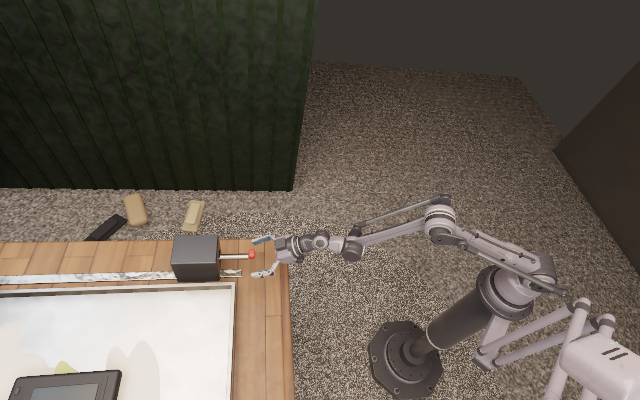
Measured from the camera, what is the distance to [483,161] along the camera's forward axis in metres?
2.743

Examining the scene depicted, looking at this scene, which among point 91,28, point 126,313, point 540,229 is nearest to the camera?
point 126,313

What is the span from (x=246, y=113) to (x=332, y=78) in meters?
1.622

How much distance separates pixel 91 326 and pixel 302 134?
192.2 cm

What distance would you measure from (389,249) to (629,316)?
1.511 metres

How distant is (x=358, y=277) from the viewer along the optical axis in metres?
1.968

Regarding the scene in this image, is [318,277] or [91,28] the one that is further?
[318,277]

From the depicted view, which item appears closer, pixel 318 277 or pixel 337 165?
pixel 318 277

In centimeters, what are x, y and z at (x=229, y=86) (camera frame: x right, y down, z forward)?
(-41.9, -52.5, 158.6)

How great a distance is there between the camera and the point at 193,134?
1.793 meters

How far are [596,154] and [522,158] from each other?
0.480m

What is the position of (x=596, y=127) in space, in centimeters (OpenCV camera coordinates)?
(208.3, -54.6, 258.1)

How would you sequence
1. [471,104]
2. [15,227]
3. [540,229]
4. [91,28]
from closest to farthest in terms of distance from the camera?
[91,28] → [15,227] → [540,229] → [471,104]

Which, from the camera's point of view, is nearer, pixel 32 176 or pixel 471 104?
pixel 32 176

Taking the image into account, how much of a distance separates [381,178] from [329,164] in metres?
0.387

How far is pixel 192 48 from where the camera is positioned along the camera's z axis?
55.75 inches

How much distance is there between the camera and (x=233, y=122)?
1757mm

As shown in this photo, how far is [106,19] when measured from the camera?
1.299 m

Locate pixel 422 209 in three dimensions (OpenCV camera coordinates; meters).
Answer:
(0.702, 0.065, 2.346)

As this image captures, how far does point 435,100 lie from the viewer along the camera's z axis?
10.348 ft

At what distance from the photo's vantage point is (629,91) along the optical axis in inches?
92.68

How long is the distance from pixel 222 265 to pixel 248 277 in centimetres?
9.8

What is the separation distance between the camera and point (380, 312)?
1863 millimetres
